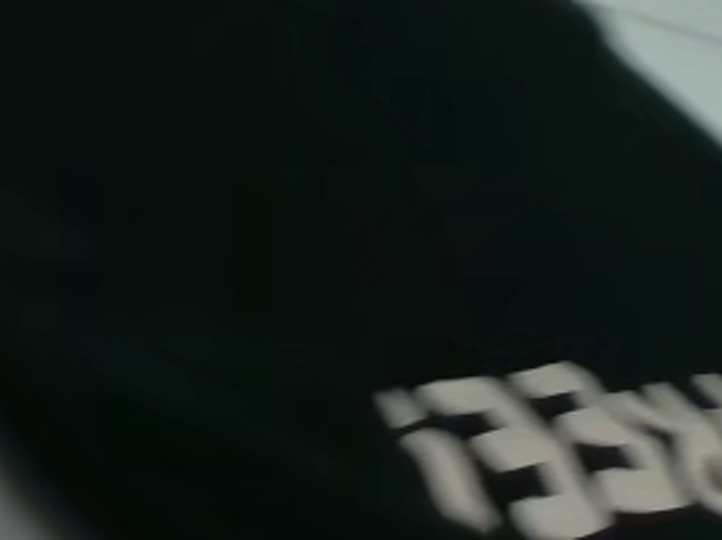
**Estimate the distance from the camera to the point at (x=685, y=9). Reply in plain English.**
The point at (x=685, y=9) appears at a camera distance of 83.7 cm.

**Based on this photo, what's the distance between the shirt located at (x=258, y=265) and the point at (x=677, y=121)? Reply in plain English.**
The shirt located at (x=258, y=265) and the point at (x=677, y=121) sit about 32.4 cm from each other.

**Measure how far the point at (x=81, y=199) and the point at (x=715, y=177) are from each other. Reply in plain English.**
The vector from the point at (x=81, y=199) to the point at (x=715, y=177) has a length of 33.6 cm.

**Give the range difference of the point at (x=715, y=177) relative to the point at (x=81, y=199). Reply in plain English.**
With the point at (x=81, y=199) set to zero depth, the point at (x=715, y=177) sits at 26.7 cm.

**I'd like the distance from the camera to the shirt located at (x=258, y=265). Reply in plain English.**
The distance between the lens and the shirt located at (x=258, y=265) is 39.0 cm.

